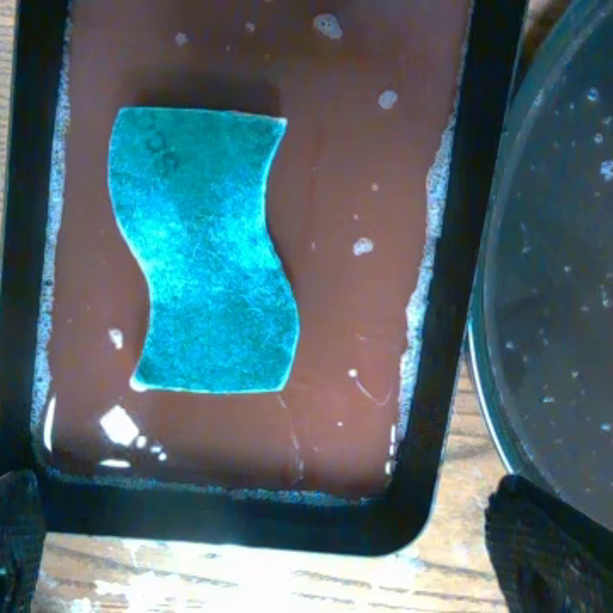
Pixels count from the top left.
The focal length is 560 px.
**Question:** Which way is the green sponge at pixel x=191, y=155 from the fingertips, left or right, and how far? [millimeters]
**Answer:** 30 mm to the left

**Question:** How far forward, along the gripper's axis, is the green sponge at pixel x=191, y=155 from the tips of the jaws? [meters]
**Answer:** 0.154 m

